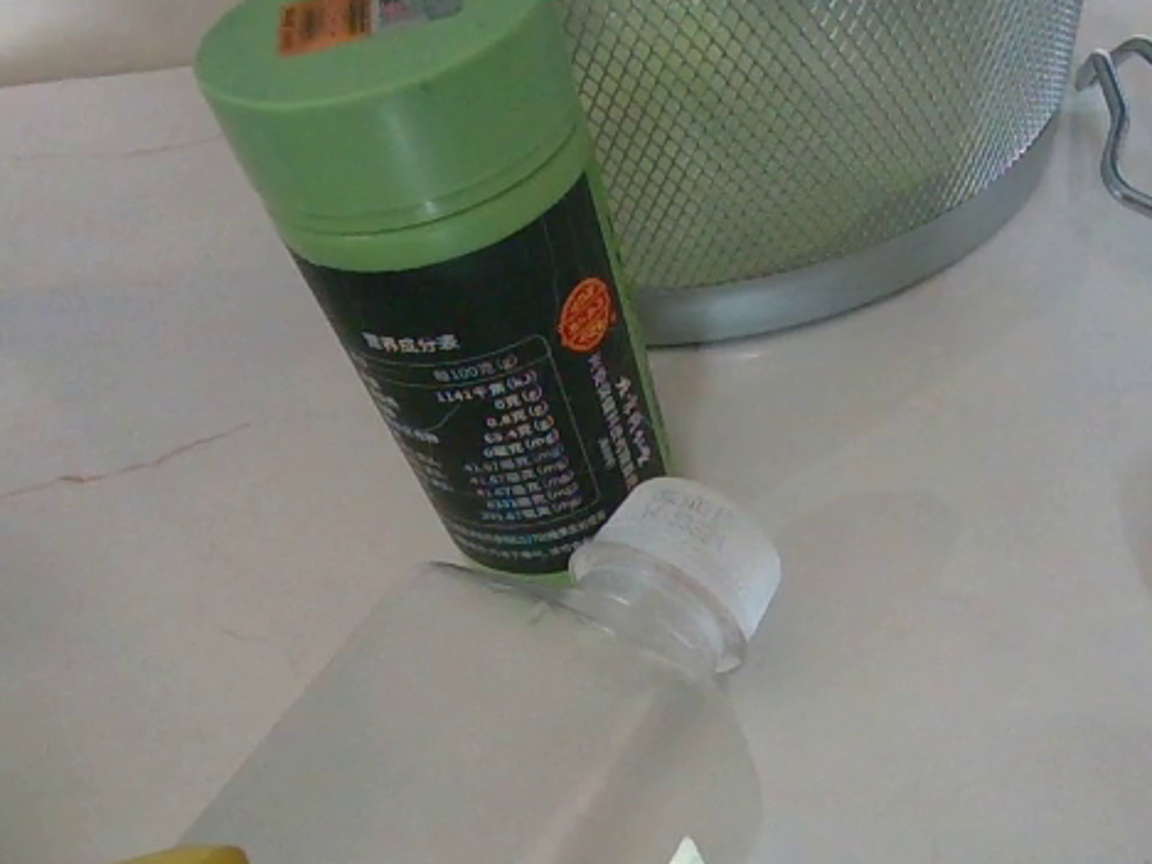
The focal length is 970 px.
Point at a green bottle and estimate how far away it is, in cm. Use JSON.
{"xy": [397, 112], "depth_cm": 12.0}
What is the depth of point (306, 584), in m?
0.209
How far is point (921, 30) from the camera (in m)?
0.190
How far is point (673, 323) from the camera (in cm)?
23.1
